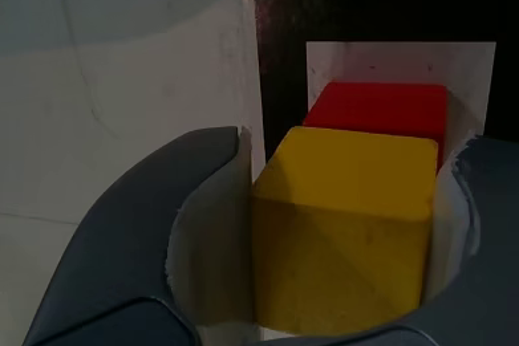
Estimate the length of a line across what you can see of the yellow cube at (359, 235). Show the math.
Physical size ≈ 3.6 cm
Endpoints: (252, 226), (429, 241)
Size in the image = sqrt((429 - 252)^2 + (241 - 226)^2) = 178 px
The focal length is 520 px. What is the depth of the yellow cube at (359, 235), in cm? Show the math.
Depth = focal length * physical size / size in the image = 520 * 3.6 / 178 = 10.5 cm
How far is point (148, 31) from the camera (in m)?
0.200
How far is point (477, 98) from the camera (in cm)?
17.2
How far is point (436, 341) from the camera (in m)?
0.060
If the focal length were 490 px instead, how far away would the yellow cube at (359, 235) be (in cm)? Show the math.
Depth = focal length * physical size / size in the image = 490 * 3.6 / 178 = 9.9 cm
